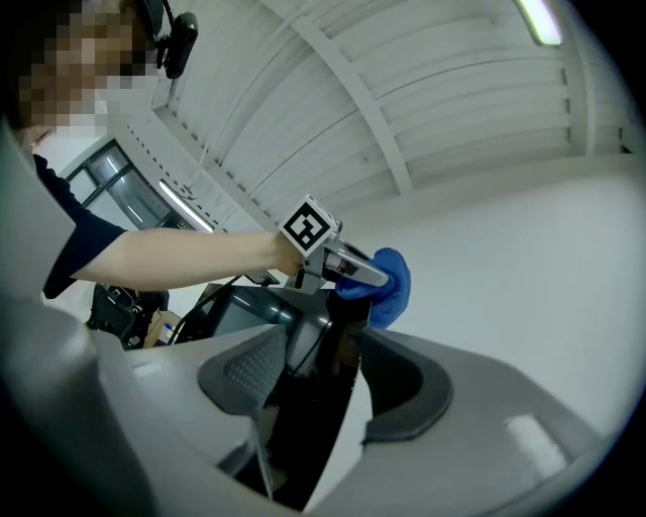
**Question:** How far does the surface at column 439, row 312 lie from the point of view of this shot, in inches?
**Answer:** 19.0 in

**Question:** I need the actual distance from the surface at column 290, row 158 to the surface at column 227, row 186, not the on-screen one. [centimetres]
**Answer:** 97.8 cm

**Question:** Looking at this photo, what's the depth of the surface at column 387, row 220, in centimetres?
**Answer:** 101.8 cm

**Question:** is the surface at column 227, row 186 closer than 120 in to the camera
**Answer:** Yes

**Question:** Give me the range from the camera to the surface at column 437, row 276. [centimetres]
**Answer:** 57.4 cm

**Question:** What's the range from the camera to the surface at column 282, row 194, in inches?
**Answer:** 67.2 in

